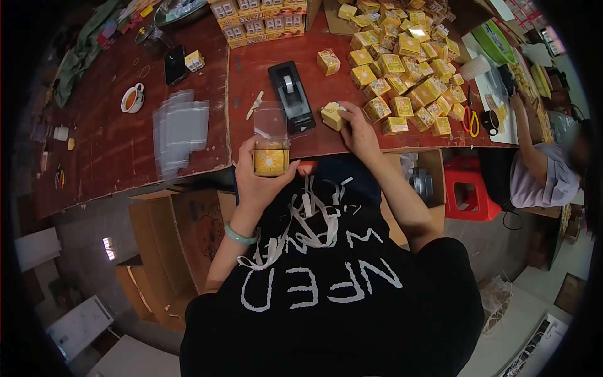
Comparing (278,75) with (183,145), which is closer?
(278,75)

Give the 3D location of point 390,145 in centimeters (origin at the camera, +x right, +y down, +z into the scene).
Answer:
(20.6, -11.2, 42.6)

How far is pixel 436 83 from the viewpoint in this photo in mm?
321

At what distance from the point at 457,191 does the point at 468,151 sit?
0.371m

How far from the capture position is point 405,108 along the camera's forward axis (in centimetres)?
38.2

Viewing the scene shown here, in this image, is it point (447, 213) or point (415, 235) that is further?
point (447, 213)

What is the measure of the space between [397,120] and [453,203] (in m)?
0.885

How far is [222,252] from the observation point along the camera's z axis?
331 millimetres

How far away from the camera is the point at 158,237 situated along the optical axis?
0.583m

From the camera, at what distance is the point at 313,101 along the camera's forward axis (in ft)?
1.369

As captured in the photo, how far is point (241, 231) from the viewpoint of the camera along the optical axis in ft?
1.051

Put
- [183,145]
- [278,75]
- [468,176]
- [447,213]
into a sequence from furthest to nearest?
[447,213], [468,176], [183,145], [278,75]

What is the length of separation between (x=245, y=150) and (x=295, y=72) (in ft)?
0.692

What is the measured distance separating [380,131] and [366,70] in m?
0.154

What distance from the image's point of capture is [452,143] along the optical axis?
424 millimetres

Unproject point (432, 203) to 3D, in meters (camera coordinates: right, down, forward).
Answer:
(0.695, 0.067, 0.887)

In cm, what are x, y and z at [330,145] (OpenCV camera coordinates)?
(5.5, -10.2, 42.0)

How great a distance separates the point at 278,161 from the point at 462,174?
1139 millimetres

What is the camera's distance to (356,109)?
1.131 ft

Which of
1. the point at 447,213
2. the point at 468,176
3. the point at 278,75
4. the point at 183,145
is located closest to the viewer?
the point at 278,75

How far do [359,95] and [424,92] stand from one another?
6.40 inches

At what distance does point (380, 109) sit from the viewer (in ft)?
1.209

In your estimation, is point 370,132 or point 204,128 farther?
point 204,128
